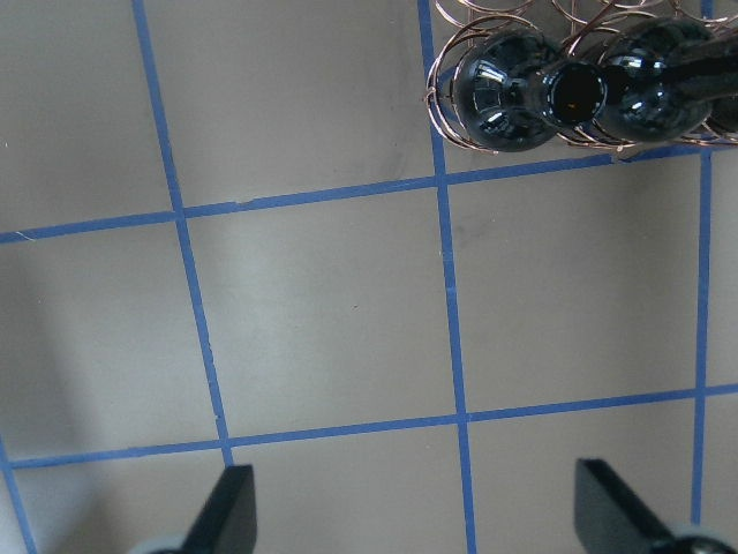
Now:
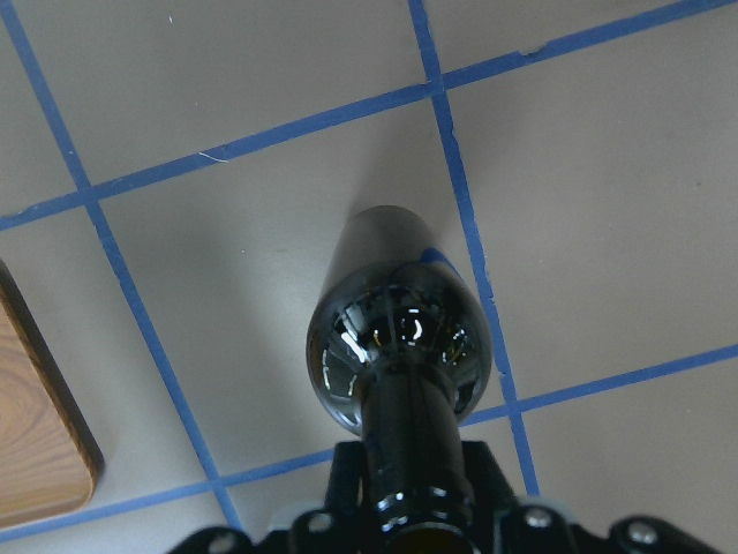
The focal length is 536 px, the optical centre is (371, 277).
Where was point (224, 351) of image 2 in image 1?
[20, 370]
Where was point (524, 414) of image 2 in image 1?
[234, 450]
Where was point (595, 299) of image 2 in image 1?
[285, 374]
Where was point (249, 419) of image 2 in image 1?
[34, 422]
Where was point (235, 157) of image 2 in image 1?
[40, 238]
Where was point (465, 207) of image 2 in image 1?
[196, 297]
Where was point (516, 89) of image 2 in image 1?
[232, 225]
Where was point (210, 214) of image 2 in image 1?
[19, 273]
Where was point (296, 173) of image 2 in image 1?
[81, 256]
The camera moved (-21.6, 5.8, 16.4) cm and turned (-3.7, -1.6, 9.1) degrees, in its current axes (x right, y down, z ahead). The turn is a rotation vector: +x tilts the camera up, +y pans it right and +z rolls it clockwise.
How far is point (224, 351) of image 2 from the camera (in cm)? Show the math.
Same point in image 1: (20, 370)
Lens distortion: small
Corrected for the turn = (20, 370) rotated by (3.7, 1.6, -9.1) degrees = (61, 385)
Parallax in x = 61 − 224 = -163 px
Pixels from centre = 61 − 371 = -310 px
Depth = (focal length × move right − pixels from centre × move ahead) / parallax = (536 × (-21.6) − (-310) × 16.4) / (-163) = (-11577.6 − (-5084)) / (-163) = -6493.6 / (-163) = 39.8 cm
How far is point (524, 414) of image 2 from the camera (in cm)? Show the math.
Same point in image 1: (234, 450)
Lens distortion: small
Corrected for the turn = (234, 450) rotated by (3.7, 1.6, -9.1) degrees = (278, 429)
Parallax in x = 278 − 524 = -246 px
Pixels from centre = 278 − 371 = -93 px
Depth = (focal length × move right − pixels from centre × move ahead) / parallax = (536 × (-21.6) − (-93) × 16.4) / (-246) = (-11577.6 − (-1525.2)) / (-246) = -10052.4 / (-246) = 40.9 cm
